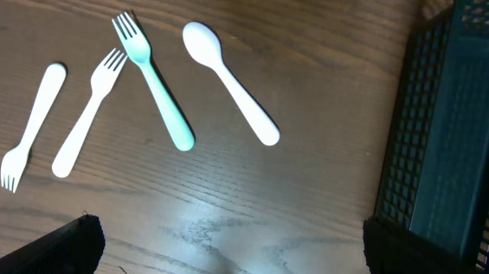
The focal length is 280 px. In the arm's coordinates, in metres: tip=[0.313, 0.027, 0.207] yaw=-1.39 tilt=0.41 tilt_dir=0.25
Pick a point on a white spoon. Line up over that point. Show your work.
White spoon: at (202, 41)
Going straight down, the gripper lands at: (234, 152)
Gap right in the image ≈ -0.037 m
Gap up in the image ≈ 0.122 m
Image right, in the arm's axes = (cos(yaw), sin(yaw)) = (cos(-1.39), sin(-1.39)) = (0.180, -0.984)
Image up, in the arm's axes = (-sin(yaw), cos(yaw)) = (0.984, 0.180)
Move = gap right × image right + gap up × image up = -0.037 × (0.180, -0.984) + 0.122 × (0.984, 0.180) = (0.113, 0.058) m
Target = tip + move = (0.313, 0.027) + (0.113, 0.058) = (0.426, 0.085) m
Length of the move = √(0.113² + 0.058²) = 0.127 m
Lined up to begin with (within 0.02 m)? 0.127 ≥ 0.02, so no
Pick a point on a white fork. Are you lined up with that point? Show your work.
White fork: at (107, 71)
Going straight down, the gripper lands at: (234, 152)
Gap right in the image ≈ -0.141 m
Gap up in the image ≈ 0.089 m
Image right, in the arm's axes = (cos(yaw), sin(yaw)) = (cos(-1.39), sin(-1.39)) = (0.180, -0.984)
Image up, in the arm's axes = (-sin(yaw), cos(yaw)) = (0.984, 0.180)
Move = gap right × image right + gap up × image up = -0.141 × (0.180, -0.984) + 0.089 × (0.984, 0.180) = (0.062, 0.155) m
Target = tip + move = (0.313, 0.027) + (0.062, 0.155) = (0.375, 0.182) m
Length of the move = √(0.062² + 0.155²) = 0.167 m
Lined up (within 0.02 m)? 0.167 ≥ 0.02, so no
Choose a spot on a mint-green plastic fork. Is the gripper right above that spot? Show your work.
Mint-green plastic fork: at (130, 35)
Going straight down, the gripper lands at: (234, 152)
Gap right in the image ≈ -0.116 m
Gap up in the image ≈ 0.128 m
Image right, in the arm's axes = (cos(yaw), sin(yaw)) = (cos(-1.39), sin(-1.39)) = (0.180, -0.984)
Image up, in the arm's axes = (-sin(yaw), cos(yaw)) = (0.984, 0.180)
Move = gap right × image right + gap up × image up = -0.116 × (0.180, -0.984) + 0.128 × (0.984, 0.180) = (0.105, 0.137) m
Target = tip + move = (0.313, 0.027) + (0.105, 0.137) = (0.418, 0.164) m
Length of the move = √(0.105² + 0.137²) = 0.173 m
Lined up (within 0.02 m)? 0.173 ≥ 0.02, so no
